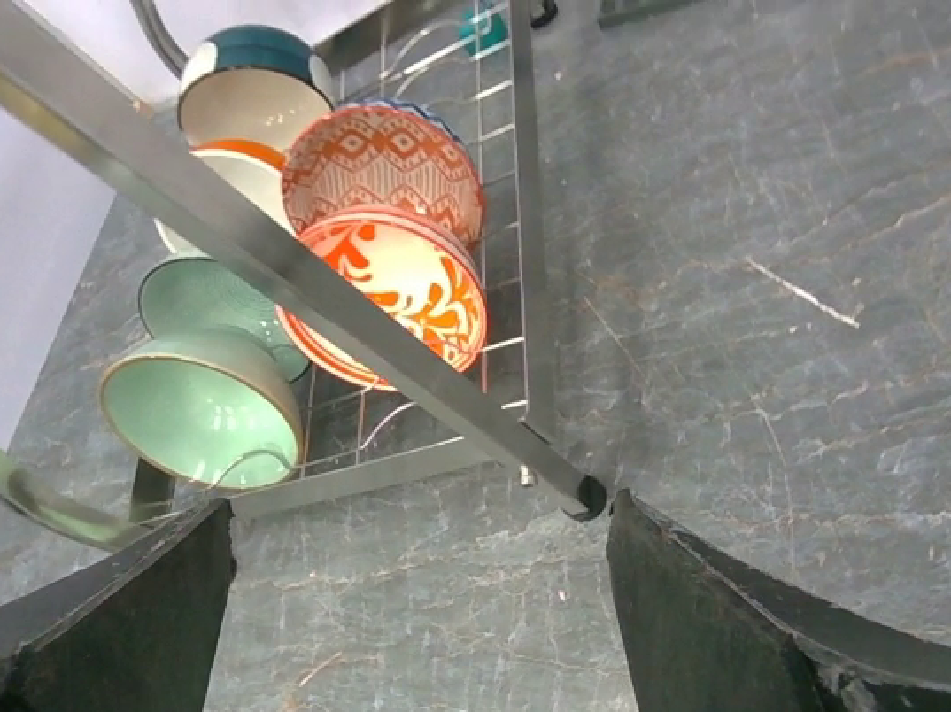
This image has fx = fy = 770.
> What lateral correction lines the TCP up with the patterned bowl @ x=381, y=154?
Left 2.4 cm.
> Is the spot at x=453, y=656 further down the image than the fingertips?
Yep.
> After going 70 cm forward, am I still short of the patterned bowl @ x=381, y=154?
Nope.
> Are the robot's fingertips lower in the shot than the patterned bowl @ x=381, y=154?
Yep.
